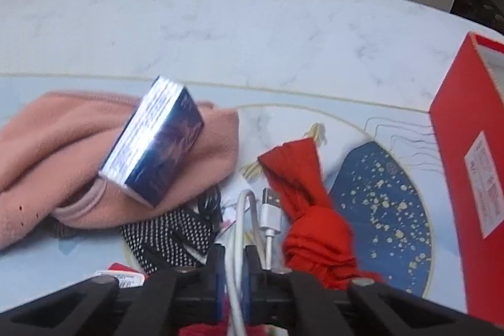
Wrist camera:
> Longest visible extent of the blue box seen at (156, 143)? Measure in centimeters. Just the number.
7.5
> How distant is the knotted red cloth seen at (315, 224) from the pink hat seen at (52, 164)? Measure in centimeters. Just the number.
18.7
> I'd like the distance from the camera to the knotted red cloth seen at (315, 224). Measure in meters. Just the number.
0.229
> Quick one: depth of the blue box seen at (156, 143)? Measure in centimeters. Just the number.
22.3
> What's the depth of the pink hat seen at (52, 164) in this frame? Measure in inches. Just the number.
9.8
